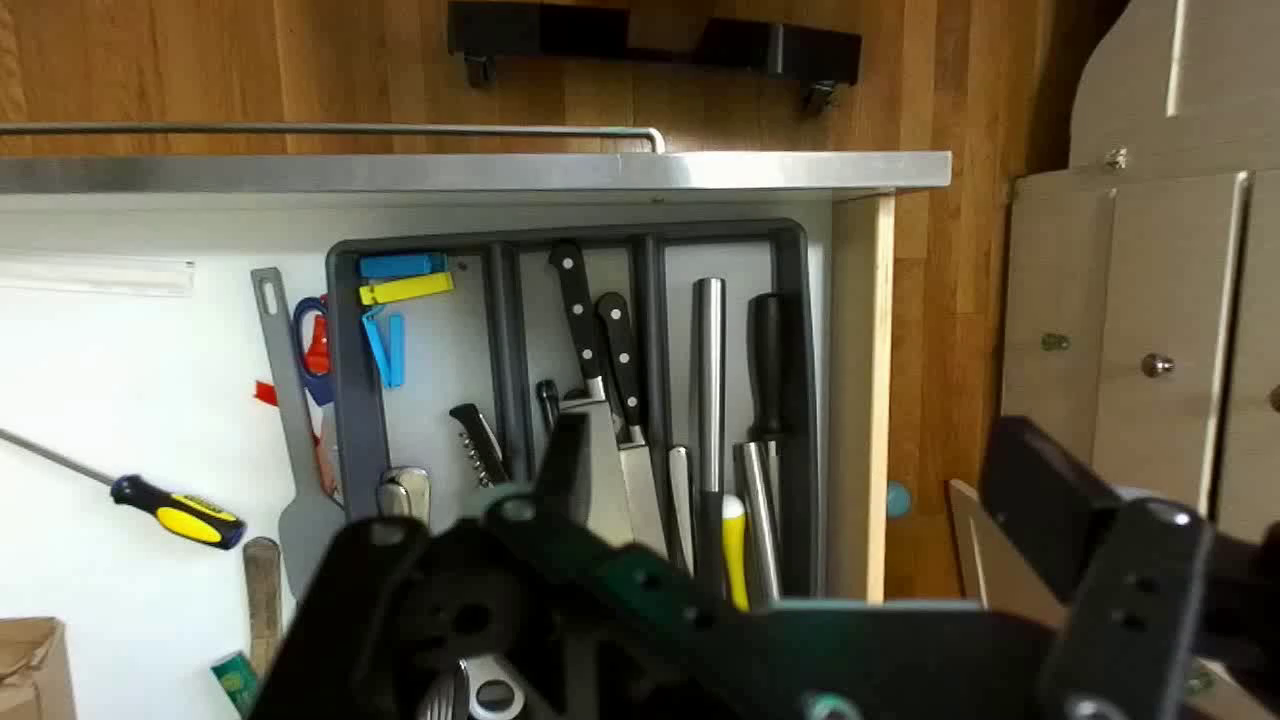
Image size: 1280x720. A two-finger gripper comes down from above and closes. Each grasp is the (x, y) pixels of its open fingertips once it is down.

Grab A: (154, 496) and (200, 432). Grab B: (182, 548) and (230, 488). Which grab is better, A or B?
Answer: B

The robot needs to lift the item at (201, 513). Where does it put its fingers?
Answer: [[168, 550], [184, 466]]

